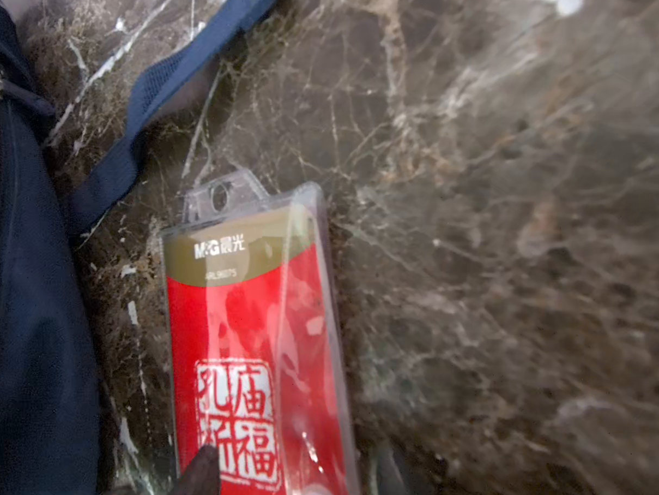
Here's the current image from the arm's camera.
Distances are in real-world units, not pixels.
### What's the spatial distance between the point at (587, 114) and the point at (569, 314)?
Around 1.5 inches

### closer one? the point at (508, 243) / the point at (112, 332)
The point at (508, 243)

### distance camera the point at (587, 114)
Around 3.1 inches

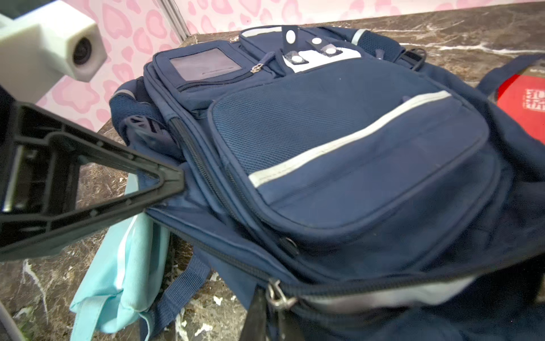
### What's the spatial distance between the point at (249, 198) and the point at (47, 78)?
Around 6.1 inches

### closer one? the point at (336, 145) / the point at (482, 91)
The point at (336, 145)

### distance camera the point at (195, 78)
Around 9.0 inches

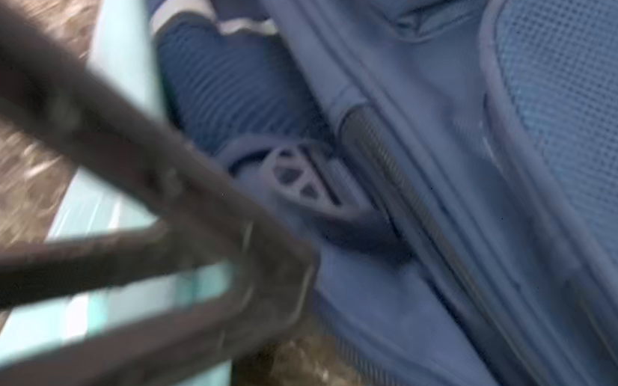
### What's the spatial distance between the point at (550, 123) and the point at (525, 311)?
Around 1.7 inches

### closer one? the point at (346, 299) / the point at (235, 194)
The point at (235, 194)

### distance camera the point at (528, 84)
Around 4.8 inches

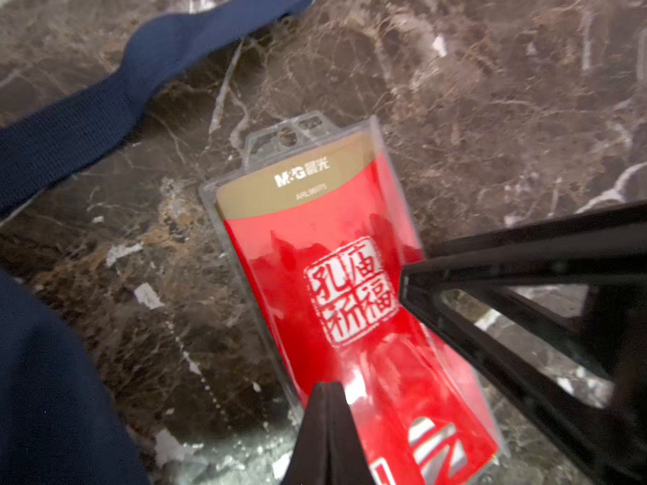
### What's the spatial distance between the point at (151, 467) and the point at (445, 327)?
Around 4.8 inches

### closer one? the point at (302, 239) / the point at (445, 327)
The point at (445, 327)

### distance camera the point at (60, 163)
Around 4.1 inches

